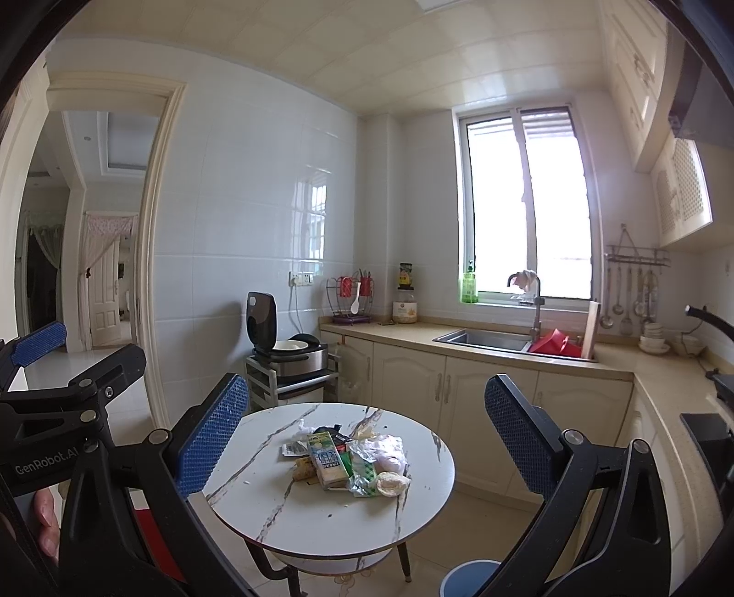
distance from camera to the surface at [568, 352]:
1.03 meters
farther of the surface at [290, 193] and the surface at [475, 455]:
the surface at [290, 193]
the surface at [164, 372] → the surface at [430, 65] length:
2.24 meters
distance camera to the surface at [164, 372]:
1.07 meters
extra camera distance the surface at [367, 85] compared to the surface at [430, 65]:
0.27 meters
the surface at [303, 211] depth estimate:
1.67 meters
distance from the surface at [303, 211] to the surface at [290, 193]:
0.14 meters
